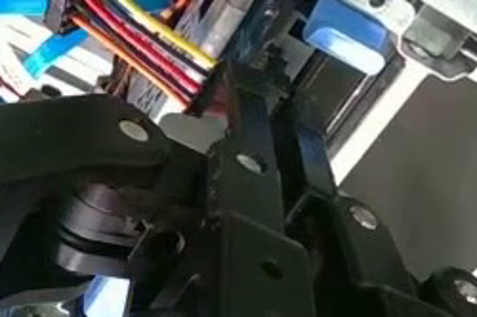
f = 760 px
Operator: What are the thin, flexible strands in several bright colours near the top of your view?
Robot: They look like a bundle of electrical wires.
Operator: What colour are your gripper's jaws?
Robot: Black
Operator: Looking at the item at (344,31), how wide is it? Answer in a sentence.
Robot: The physical width of the item at (344,31) comes out to 1.0cm.
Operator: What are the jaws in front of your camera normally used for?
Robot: Gripping and holding objects
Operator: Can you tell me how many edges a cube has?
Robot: A cube has twelve edges.
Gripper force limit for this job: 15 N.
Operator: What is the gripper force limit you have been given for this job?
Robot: The gripper force limit is 15 N.
